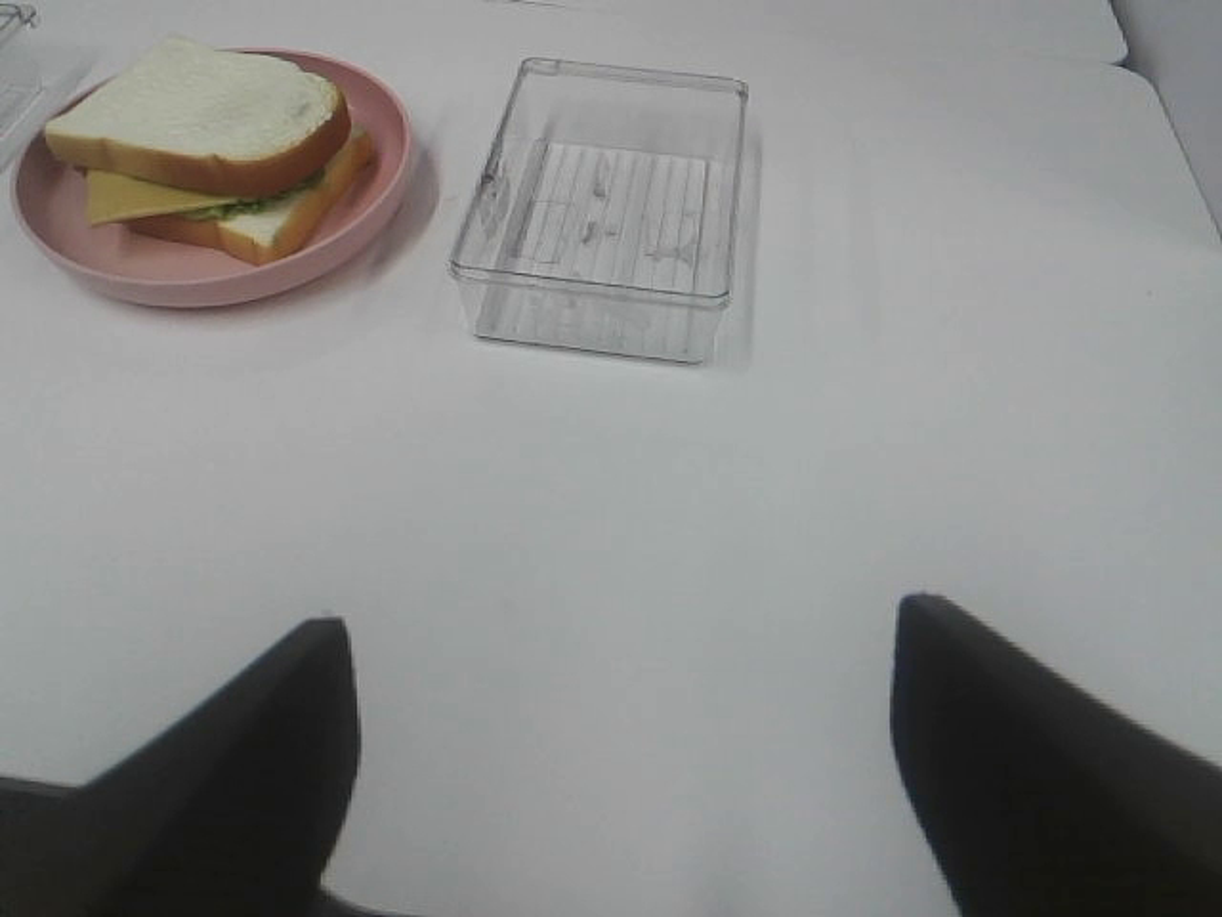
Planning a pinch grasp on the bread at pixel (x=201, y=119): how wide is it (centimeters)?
about 13.1cm
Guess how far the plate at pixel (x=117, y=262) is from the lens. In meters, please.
about 0.495m
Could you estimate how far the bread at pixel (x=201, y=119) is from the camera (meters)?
about 0.491m
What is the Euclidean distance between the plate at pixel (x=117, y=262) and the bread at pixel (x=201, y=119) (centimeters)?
about 8.5cm
